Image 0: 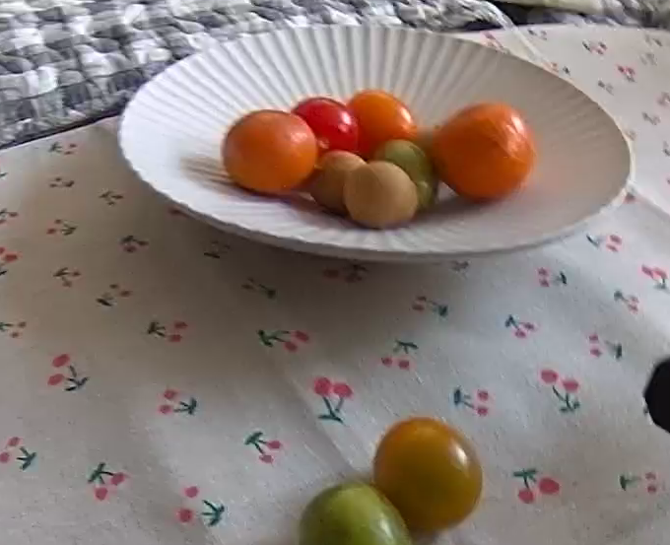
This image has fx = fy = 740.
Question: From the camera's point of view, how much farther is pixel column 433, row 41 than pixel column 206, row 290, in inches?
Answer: 4.5 in

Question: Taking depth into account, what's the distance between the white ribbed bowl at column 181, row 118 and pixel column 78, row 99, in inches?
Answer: 3.4 in

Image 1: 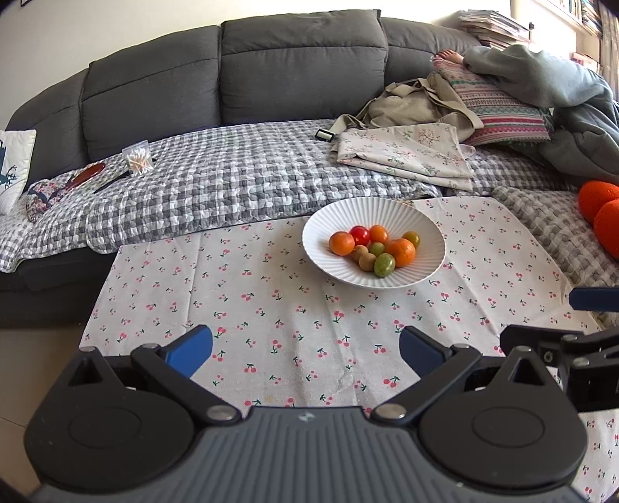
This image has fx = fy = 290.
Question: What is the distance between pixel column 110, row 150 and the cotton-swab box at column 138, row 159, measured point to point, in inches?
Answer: 16.7 in

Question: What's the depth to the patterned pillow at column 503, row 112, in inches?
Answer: 22.2 in

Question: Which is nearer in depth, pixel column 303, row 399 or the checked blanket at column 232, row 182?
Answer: pixel column 303, row 399

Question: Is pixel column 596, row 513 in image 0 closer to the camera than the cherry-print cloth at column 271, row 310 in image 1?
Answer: yes

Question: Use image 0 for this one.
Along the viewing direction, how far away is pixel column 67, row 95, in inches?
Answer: 14.4 in

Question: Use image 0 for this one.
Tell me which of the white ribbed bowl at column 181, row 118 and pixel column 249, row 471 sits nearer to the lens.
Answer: pixel column 249, row 471

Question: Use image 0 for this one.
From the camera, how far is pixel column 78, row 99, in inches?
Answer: 14.4 in

